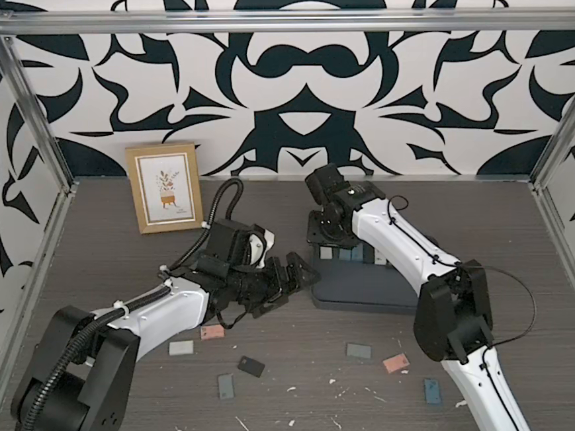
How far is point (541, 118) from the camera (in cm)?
114.7
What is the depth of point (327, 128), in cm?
115.4
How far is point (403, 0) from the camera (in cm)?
93.4
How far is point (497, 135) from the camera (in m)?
1.189
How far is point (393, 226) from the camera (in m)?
0.747
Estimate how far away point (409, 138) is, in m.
1.188
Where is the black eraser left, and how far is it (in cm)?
(251, 366), 93.0 cm
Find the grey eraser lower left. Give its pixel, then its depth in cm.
(225, 382), 90.1 cm
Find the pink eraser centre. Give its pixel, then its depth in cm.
(399, 361), 92.8 cm
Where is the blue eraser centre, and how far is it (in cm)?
(431, 386), 89.5 cm
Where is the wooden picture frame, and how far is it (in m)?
(167, 188), 1.081 m
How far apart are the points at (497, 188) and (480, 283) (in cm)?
64.6
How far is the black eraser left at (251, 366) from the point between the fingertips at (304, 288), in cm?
18.0
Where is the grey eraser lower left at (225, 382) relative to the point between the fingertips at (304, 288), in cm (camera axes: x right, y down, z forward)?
-14.1, 16.9, 0.1
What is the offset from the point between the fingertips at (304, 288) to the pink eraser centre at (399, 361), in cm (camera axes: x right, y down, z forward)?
17.8, 13.9, 2.9
